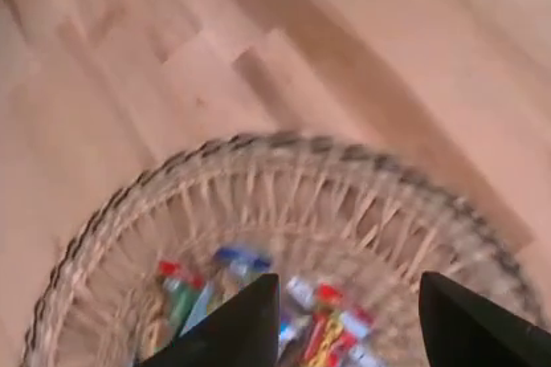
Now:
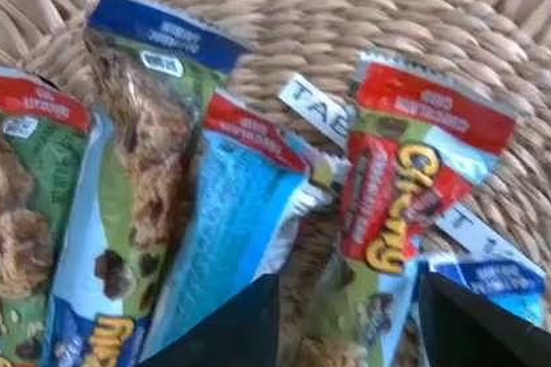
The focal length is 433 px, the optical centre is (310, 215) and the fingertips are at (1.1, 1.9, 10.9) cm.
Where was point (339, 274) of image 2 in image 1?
out of view
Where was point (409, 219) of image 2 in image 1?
[332, 349]
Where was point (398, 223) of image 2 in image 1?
[322, 351]
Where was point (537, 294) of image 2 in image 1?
out of view
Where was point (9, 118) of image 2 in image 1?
[167, 279]
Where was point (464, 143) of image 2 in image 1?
[358, 319]
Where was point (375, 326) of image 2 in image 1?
out of view
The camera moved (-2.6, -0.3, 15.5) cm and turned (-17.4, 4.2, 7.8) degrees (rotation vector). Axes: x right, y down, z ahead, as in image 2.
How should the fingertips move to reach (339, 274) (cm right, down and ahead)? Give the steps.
Same point in image 1: out of view, so can't triangulate
Depth by eye ≈ 11.6 cm
Right of the camera = (x − centre x) × depth ÷ focal length = (339 − 310) × 11.6 ÷ 433 = 0.8 cm
Down from the camera = (y − centre y) × depth ÷ focal length = (274 − 215) × 11.6 ÷ 433 = 1.6 cm
From the fingertips = (right, down, depth) − fingertips = (0.8, 1.6, 11.6) − (1.1, 1.9, 10.9) = (-0.3, -0.3, 0.7) cm
Between the fingers? maybe
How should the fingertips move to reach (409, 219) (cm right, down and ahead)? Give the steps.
Same point in image 1: (332, 349)
Lens distortion: small
Corrected for the turn = (332, 349) rotated by (17.4, -4.2, -7.8) degrees = (308, 212)
Parallax in x = 308 − 409 = -101 px
Pixels from centre = 308 − 310 = -2 px
Depth = (focal length × move right − pixels from centre × move ahead) ÷ parallax = (433 × (-2.6) − (-2) × 15.5) ÷ (-101) = (-1125.8 − (-31)) ÷ (-101) = -1094.8 ÷ (-101) = 10.8 cm
Right of the camera = (x − centre x) × depth ÷ focal length = (409 − 310) × 10.8 ÷ 433 = 2.5 cm
Down from the camera = (y − centre y) × depth ÷ focal length = (219 − 215) × 10.8 ÷ 433 = 0.1 cm
From the fingertips = (right, down, depth) − fingertips = (2.5, 0.1, 10.8) − (1.1, 1.9, 10.9) = (1.4, -1.8, -0.1) cm
Between the fingers? maybe
